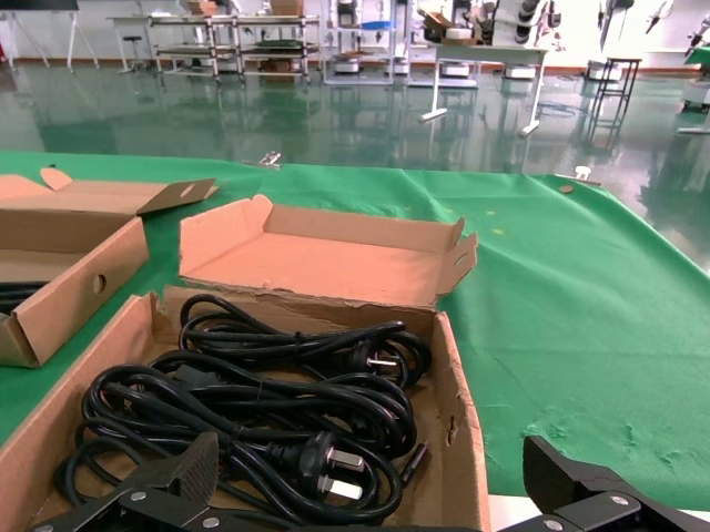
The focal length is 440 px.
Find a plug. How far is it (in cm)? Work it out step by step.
Location: (308, 460)
Edges: (275, 464), (362, 466)
Size in pixels = √((362 − 275)² + (466 − 464)²) = 87 px
Real size ≈ 4.9 cm
Depth = focal length × real size / size in pixels = 440 × 4.9 / 87 = 24.8 cm
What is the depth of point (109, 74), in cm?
521.5
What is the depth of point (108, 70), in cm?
545.2
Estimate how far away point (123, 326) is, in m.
0.32
